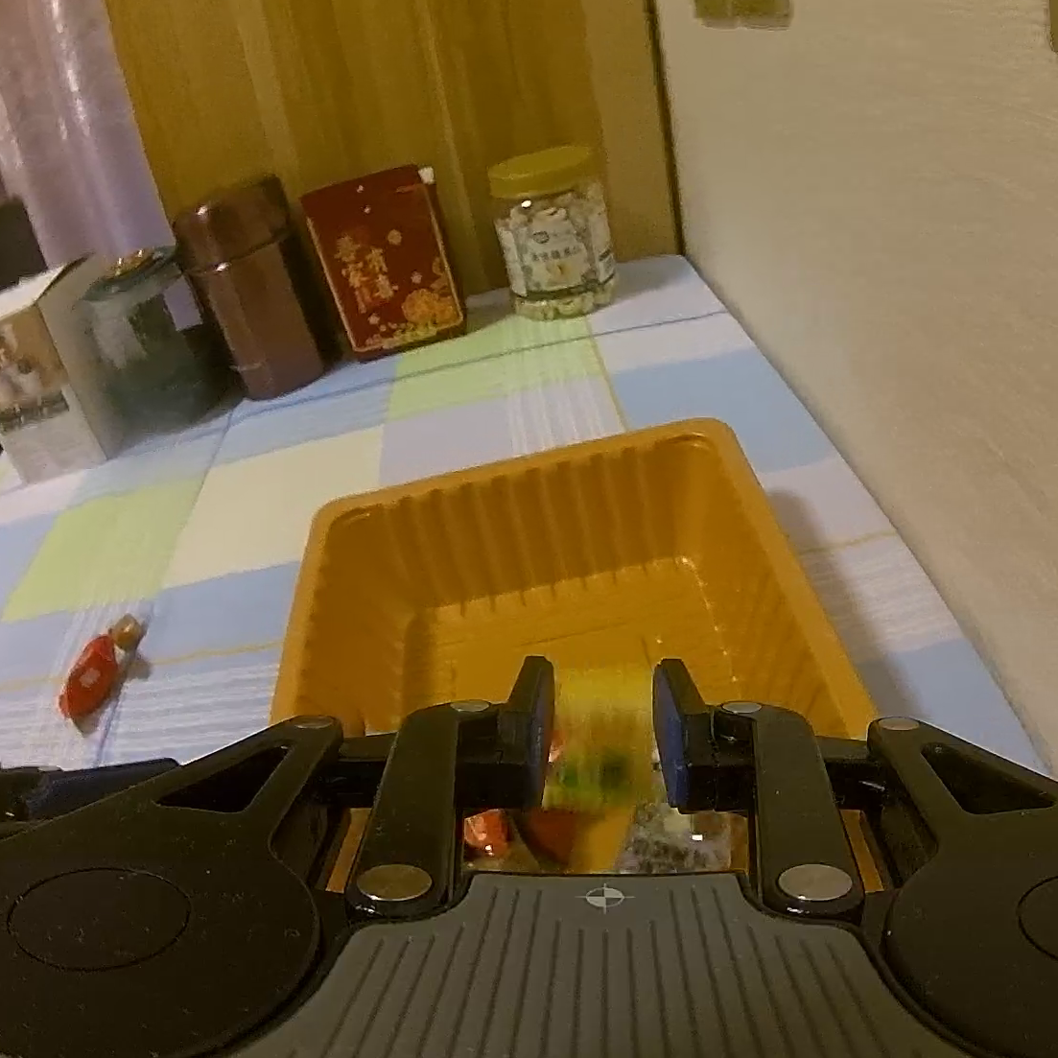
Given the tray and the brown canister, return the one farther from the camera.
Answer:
The brown canister
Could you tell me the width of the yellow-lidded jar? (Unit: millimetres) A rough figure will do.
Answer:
96 mm
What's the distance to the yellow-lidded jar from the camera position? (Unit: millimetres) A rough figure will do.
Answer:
566 mm
